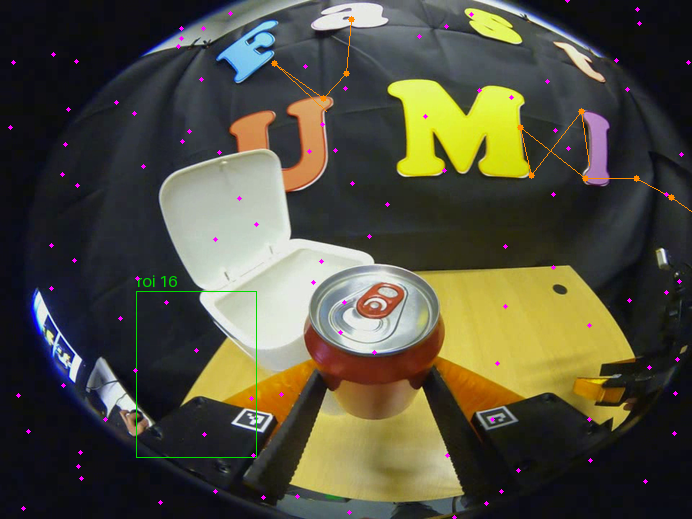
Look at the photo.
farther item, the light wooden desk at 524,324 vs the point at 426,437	The light wooden desk at 524,324
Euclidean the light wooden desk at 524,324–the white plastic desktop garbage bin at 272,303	55 centimeters
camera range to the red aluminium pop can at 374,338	9 centimeters
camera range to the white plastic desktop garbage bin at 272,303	37 centimeters
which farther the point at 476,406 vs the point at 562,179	The point at 562,179
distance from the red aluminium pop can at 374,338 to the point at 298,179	56 centimeters
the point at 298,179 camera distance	56 centimeters
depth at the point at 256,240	34 centimeters
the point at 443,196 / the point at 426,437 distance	57 centimeters
